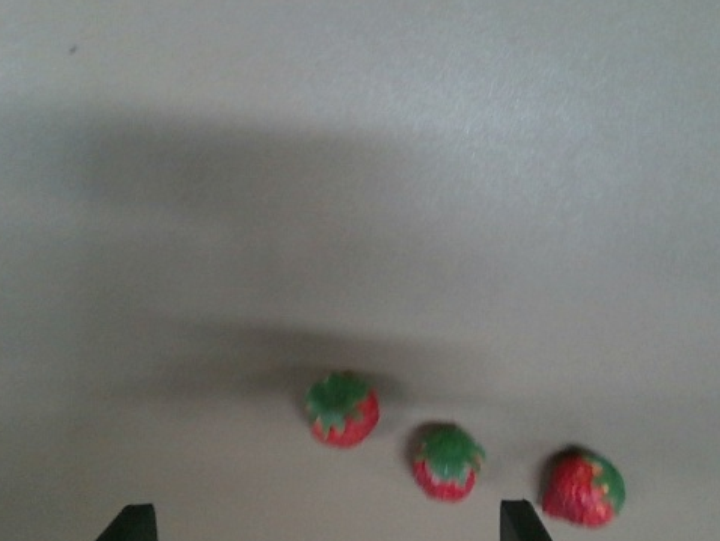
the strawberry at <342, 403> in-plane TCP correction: Right by 0.1 cm, up by 0.7 cm.
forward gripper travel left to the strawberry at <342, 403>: 8.4 cm.
